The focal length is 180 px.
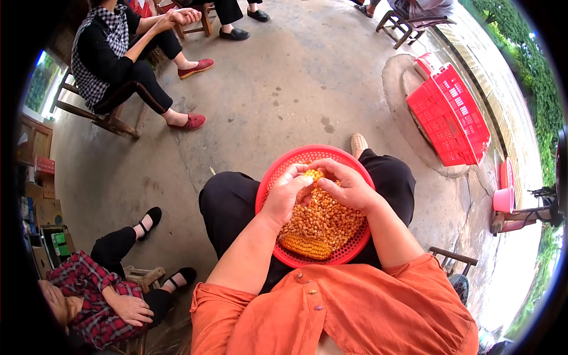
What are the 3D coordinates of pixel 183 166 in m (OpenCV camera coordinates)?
(-0.568, -0.030, 0.812)

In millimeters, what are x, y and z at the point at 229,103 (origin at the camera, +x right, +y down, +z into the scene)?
(-345, -366, 884)

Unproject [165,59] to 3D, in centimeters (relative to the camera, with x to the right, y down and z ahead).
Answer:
(-92.1, -80.5, 86.3)

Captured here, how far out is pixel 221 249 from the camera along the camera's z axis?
0.366 metres

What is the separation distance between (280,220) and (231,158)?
0.593 meters

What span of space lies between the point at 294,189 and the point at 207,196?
0.651ft

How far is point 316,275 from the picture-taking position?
13.85 inches

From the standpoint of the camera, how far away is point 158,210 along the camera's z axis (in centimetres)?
74.2

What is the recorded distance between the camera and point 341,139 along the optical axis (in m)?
0.920

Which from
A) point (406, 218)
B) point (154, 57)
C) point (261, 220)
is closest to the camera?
point (261, 220)

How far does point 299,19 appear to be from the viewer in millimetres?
1068

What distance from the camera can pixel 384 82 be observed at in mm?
1040

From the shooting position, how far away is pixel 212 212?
0.365 metres

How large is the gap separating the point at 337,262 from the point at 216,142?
760 mm

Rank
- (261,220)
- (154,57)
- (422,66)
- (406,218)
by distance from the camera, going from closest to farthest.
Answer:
(261,220) < (406,218) < (154,57) < (422,66)

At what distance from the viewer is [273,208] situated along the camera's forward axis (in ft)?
1.089

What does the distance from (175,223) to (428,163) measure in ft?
5.164

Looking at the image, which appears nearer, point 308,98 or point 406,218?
point 406,218

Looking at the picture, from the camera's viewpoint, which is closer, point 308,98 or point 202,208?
point 202,208

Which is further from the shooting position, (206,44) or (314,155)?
(206,44)

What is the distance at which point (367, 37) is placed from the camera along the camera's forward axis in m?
1.127

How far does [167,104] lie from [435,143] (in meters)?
1.540

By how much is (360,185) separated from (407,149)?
34.20 inches
